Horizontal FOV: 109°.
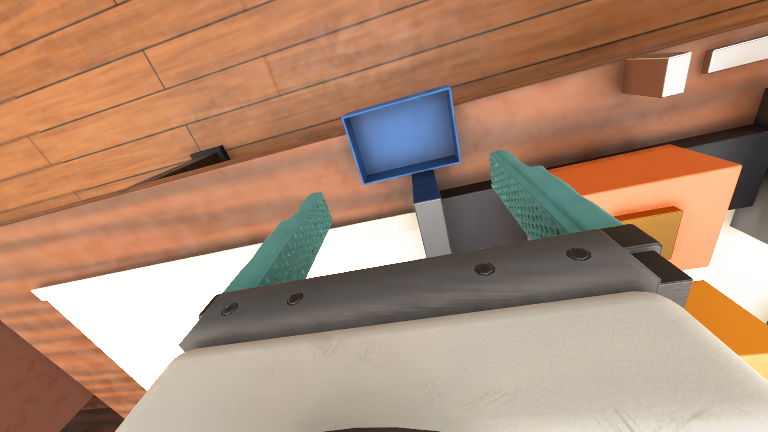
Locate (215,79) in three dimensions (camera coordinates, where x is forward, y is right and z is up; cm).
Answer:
(106.8, -65.4, 53.0)

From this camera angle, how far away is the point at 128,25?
1.00 m

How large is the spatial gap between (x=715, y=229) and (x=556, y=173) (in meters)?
0.15

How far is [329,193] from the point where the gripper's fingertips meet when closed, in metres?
0.25

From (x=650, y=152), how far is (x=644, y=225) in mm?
103

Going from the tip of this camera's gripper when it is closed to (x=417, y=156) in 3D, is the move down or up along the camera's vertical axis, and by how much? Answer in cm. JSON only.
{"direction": "up", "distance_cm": 6.3}

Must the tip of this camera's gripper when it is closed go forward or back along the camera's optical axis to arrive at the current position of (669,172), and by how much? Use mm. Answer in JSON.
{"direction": "forward", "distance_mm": 86}

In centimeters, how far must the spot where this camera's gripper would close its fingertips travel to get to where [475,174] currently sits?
23.4

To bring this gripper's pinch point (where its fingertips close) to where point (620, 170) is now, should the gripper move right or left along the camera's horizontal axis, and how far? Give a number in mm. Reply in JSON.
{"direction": "right", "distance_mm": 241}

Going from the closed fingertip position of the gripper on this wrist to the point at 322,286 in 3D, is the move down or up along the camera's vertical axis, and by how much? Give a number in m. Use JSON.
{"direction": "down", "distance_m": 0.037}

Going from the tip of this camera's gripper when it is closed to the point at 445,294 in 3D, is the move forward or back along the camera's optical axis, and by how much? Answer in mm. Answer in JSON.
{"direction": "back", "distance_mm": 122}

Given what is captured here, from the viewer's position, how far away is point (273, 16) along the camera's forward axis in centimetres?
95.8

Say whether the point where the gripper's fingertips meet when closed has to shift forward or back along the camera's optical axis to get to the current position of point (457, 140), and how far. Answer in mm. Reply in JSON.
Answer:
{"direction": "forward", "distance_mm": 146}

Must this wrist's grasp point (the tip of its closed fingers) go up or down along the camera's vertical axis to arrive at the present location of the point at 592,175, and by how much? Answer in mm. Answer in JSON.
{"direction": "up", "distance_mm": 27}

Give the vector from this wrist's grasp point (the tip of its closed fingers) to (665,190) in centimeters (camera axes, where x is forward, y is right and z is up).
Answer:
(8.2, 25.8, 0.7)

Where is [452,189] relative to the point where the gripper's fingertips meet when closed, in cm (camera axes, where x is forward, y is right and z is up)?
(20.6, 8.3, 2.0)

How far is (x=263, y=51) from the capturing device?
1011 millimetres

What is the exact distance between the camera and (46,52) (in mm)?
1063

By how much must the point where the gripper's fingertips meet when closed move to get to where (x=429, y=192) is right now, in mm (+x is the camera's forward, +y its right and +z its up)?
(120, 36, 8)

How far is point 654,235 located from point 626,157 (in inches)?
3.83
